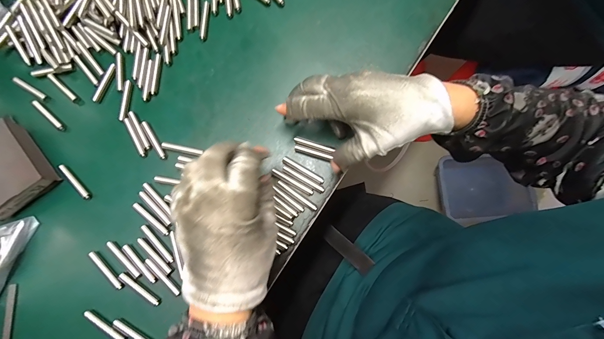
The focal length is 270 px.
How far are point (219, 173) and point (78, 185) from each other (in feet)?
0.67

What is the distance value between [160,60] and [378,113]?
261mm

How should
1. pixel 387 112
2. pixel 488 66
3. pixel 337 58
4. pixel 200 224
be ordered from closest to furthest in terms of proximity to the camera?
1. pixel 200 224
2. pixel 387 112
3. pixel 337 58
4. pixel 488 66

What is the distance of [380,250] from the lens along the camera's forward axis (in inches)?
14.95

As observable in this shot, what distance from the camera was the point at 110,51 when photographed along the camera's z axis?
323 millimetres

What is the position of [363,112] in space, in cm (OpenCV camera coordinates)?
(5.1, -4.7, 22.4)

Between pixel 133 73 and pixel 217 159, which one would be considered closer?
pixel 217 159

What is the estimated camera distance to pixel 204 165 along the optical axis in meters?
0.20

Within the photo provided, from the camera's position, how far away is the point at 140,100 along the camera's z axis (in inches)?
12.24

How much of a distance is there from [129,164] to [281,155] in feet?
0.55

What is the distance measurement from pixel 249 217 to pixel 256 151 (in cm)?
5.1

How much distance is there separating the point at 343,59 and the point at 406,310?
0.27m

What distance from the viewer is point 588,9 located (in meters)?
0.45

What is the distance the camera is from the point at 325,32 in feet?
1.04

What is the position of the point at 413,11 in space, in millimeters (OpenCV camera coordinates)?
(134, -190, 327)

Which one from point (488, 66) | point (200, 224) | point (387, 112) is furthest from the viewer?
point (488, 66)

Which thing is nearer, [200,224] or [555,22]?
[200,224]

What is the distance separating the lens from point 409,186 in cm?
101.5

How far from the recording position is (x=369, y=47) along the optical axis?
0.32m

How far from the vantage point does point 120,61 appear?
32.0 centimetres

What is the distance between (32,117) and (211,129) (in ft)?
0.76

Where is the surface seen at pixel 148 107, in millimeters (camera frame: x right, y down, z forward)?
(-175, -71, 310)

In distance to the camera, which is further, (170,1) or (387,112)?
(170,1)
